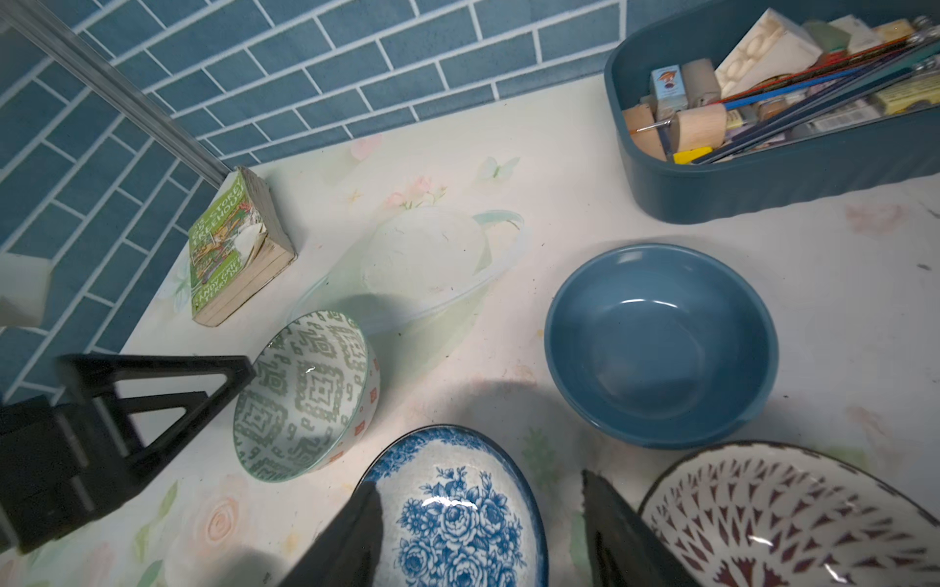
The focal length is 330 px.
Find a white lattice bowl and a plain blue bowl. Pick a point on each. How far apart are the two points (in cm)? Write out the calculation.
White lattice bowl: at (765, 514), depth ≈ 15.5 cm
Plain blue bowl: at (661, 335), depth ≈ 22.3 cm
Gap across the image ≈ 7.3 cm
Depth gap = 22.3 − 15.5 = 6.8 cm
Distance = √(gap across the image² + depth gap²) = √(7.3² + 6.8²) = 10.0 cm
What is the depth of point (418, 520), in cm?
21.3
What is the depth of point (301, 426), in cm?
26.1
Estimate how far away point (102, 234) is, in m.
0.495
